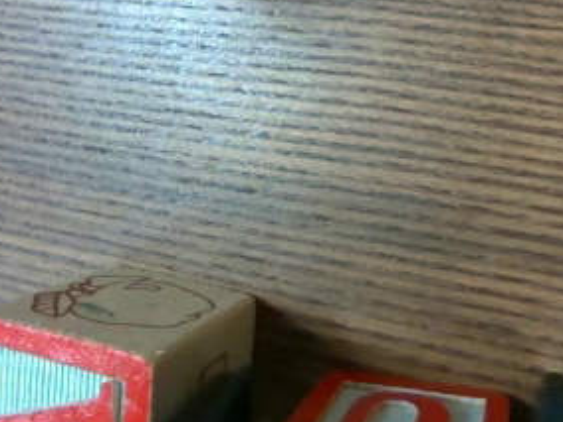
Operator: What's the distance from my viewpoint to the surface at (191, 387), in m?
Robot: approx. 0.095 m
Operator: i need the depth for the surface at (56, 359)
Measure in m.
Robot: approx. 0.092 m
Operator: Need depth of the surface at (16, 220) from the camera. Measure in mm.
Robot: approx. 131 mm
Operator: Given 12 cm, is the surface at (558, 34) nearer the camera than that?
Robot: yep
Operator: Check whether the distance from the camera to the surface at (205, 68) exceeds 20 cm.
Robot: nope
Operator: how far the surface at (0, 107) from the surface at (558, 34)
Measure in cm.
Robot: approx. 10.0 cm
